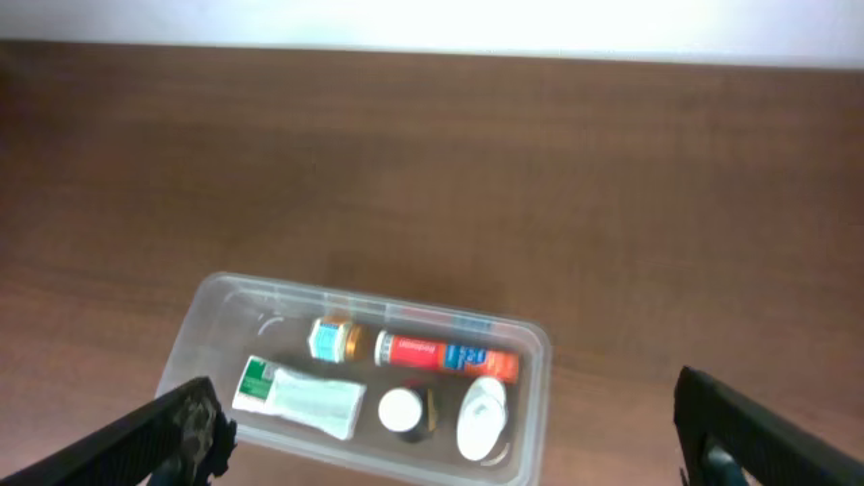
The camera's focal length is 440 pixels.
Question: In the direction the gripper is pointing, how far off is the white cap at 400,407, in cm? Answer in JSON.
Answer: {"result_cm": 18.3}

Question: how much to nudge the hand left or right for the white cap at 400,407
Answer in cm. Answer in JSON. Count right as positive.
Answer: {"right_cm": -2.3}

